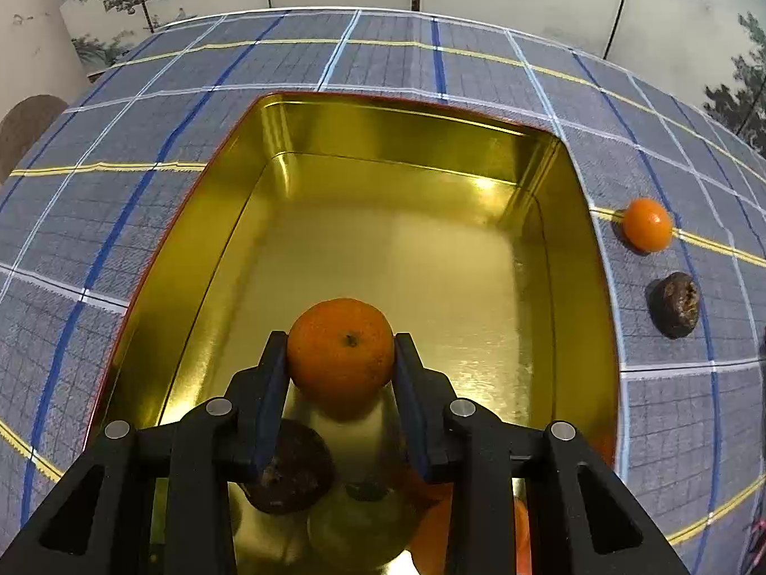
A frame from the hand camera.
What would you say the width of the orange at <342, 341> is? Tell me briefly. -> The true width of the orange at <342, 341> is 3.6 centimeters.
What's the camera's distance to the orange at <342, 341>? Use a full sentence. -> The image puts the orange at <342, 341> at a depth of 10.5 centimeters.
distance camera the dark round fruit at <298, 475>
Use a full sentence. -> The estimated depth of the dark round fruit at <298, 475> from the camera is 9.9 centimeters.
Can you estimate how far the orange at <342, 341> is from the dark round fruit at <298, 475>? Use a full sentence. -> The segment joining the dark round fruit at <298, 475> and the orange at <342, 341> has a length of 5.1 centimeters.
